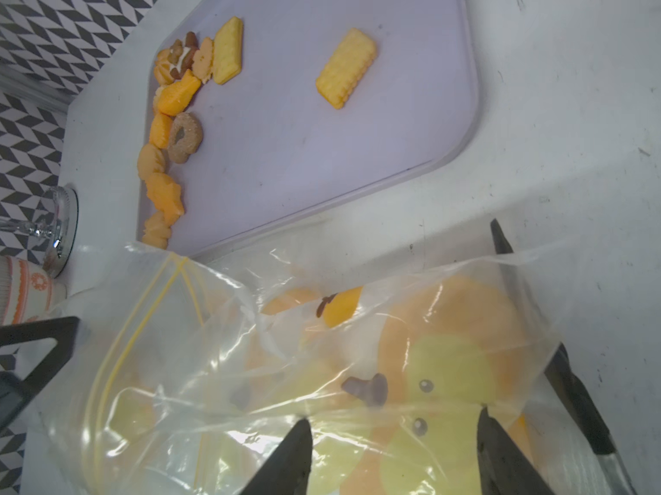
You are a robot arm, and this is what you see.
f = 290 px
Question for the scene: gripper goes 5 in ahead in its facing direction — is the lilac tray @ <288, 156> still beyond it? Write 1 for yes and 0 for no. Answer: 1
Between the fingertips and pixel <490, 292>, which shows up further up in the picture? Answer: In the picture, pixel <490, 292> appears further up.
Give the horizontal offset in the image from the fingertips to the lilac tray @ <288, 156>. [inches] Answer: Something like 2.7 in to the left.
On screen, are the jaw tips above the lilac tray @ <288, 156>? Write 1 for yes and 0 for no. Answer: 0.
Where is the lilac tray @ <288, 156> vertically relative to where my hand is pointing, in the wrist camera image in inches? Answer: The lilac tray @ <288, 156> is 2.2 in up.
